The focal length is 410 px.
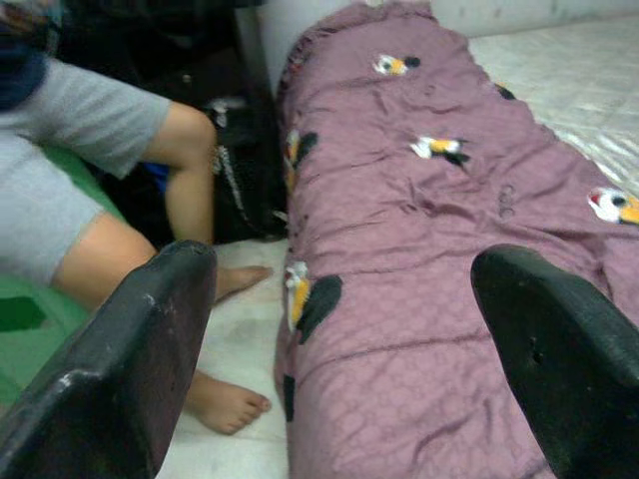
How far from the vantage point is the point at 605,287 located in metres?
0.442

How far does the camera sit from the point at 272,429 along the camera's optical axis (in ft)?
2.779

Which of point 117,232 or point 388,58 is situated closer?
point 117,232

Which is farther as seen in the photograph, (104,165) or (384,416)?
(104,165)

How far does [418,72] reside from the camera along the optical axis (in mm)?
1084

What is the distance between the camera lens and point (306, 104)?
103.8 cm

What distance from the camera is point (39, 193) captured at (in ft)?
1.769

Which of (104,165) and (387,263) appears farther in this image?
(104,165)

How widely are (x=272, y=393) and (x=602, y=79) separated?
3.513 ft

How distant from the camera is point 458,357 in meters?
0.419

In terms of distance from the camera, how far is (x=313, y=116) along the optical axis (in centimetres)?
96.8

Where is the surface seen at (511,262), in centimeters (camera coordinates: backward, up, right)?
(-8.4, -0.4, 3.9)

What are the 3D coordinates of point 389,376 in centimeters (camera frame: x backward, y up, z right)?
(-41.4, -13.8, 6.9)

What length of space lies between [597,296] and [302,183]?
75.0 centimetres

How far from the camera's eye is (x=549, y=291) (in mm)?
70

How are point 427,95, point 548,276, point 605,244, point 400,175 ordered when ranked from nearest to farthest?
point 548,276 → point 605,244 → point 400,175 → point 427,95

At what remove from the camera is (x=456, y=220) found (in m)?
0.605

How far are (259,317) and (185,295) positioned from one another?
97.6 cm

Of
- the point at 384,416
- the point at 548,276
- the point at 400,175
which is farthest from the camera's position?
the point at 400,175

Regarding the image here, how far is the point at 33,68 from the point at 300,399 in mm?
691

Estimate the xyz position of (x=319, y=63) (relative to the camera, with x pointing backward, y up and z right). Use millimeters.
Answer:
(-1136, 497, -7)

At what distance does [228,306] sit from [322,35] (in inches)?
33.98

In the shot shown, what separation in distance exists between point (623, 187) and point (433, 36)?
760 millimetres
